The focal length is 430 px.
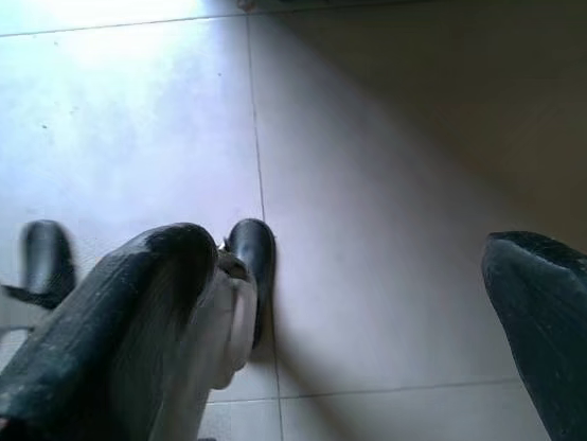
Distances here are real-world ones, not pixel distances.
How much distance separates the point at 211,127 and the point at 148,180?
0.407ft

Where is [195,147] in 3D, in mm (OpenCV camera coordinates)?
(-145, -108, 637)

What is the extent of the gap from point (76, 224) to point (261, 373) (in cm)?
36.5

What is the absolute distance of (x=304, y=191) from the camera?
0.631 m

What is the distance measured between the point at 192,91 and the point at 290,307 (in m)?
0.353

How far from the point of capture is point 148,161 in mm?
643

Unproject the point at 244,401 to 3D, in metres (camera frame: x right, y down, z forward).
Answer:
(-0.076, 0.278, 0.659)

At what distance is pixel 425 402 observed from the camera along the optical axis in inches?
25.97

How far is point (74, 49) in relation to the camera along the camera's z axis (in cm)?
63.7

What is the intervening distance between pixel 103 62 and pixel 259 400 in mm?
561

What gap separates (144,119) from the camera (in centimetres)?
63.8

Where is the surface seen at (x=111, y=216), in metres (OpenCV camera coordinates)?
(-0.277, -0.005, 0.655)

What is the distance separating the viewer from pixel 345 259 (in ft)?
2.083

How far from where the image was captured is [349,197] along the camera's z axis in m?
0.628

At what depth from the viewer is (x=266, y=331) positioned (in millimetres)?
652

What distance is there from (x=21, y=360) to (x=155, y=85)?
63.9cm

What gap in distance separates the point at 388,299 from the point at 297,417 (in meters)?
0.234

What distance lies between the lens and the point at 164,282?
0.247 feet
